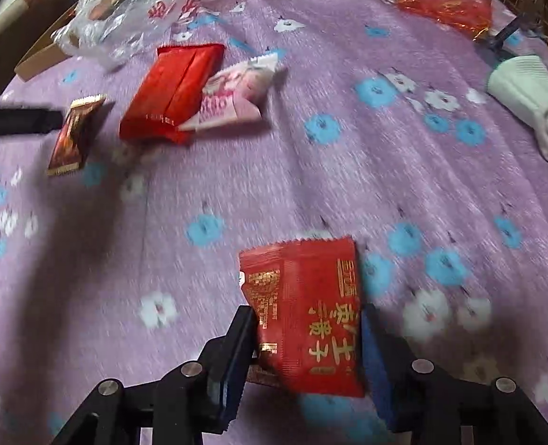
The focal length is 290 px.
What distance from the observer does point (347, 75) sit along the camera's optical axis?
0.568ft

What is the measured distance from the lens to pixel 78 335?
0.426 ft

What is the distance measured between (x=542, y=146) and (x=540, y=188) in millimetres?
38

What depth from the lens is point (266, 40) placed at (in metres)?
0.212

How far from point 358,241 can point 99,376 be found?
0.154 m

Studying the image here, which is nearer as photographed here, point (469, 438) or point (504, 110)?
point (469, 438)

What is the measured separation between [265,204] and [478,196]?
0.121m

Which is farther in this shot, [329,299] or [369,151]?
[369,151]

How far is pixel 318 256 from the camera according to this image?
124mm

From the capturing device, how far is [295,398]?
4.22 inches

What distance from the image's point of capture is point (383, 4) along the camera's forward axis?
23.3cm

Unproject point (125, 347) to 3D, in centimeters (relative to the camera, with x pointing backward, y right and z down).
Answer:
(-12.5, -7.8, 6.2)

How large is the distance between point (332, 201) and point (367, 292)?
0.160 ft

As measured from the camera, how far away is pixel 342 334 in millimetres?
100

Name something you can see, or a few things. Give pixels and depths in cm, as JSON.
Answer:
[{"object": "red snack packet", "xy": [304, 315], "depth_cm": 10.6}, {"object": "long red packet", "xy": [173, 90], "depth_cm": 18.2}, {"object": "purple flowered bench", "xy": [344, 177], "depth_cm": 14.9}, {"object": "pink-and-white packet", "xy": [237, 94], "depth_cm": 15.6}]

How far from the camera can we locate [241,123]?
17.5cm

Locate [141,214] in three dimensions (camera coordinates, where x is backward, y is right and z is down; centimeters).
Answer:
(-15.7, -7.7, -0.5)

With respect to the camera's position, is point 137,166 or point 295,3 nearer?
point 137,166
